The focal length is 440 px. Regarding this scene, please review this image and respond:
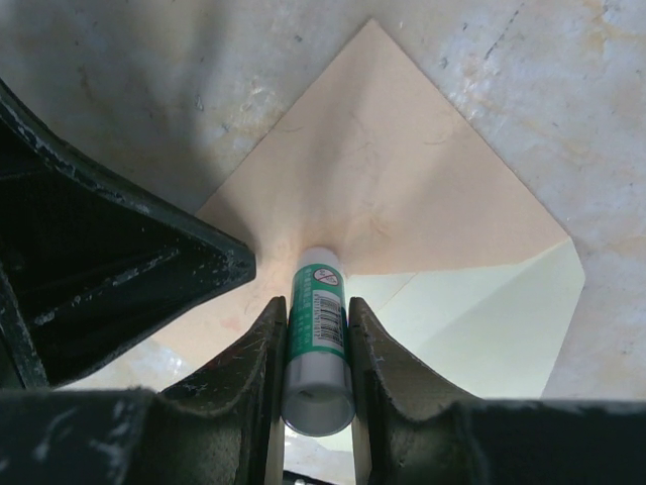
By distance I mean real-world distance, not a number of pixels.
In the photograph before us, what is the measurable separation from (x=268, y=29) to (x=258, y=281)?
0.316 ft

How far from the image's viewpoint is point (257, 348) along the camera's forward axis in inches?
3.87

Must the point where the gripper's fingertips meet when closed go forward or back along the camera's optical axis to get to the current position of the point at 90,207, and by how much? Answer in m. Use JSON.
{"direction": "back", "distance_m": 0.028}

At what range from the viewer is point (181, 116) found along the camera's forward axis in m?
0.154

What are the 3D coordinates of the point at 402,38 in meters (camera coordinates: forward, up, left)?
(0.138, 0.065, -0.025)

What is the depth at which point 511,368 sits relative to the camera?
202mm

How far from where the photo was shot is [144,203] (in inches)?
5.09

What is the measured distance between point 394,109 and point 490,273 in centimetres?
7.8

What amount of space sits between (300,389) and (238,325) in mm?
128

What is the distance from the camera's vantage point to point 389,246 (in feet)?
0.568

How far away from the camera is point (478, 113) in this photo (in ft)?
0.486

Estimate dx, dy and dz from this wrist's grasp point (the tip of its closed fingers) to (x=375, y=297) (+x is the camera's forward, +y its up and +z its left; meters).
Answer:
(0.036, -0.002, -0.023)

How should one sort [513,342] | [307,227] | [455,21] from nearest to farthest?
[455,21] < [307,227] < [513,342]

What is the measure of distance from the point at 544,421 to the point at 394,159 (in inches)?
5.19

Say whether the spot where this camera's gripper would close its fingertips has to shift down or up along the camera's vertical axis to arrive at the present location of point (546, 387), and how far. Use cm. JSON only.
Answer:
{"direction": "down", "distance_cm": 4.9}

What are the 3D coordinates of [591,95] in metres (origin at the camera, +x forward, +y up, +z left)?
(0.143, 0.049, -0.090)

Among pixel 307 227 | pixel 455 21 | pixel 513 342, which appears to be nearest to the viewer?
pixel 455 21

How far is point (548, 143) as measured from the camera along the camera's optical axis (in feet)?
0.497

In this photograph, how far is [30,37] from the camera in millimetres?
144

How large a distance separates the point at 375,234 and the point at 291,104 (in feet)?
0.191

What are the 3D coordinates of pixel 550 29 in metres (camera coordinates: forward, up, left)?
(0.135, 0.067, -0.072)

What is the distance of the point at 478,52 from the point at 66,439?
0.148m

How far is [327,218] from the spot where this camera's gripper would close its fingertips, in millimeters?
37

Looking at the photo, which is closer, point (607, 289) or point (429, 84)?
point (429, 84)

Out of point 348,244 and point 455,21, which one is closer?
point 455,21

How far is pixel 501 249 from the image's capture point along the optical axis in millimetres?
172
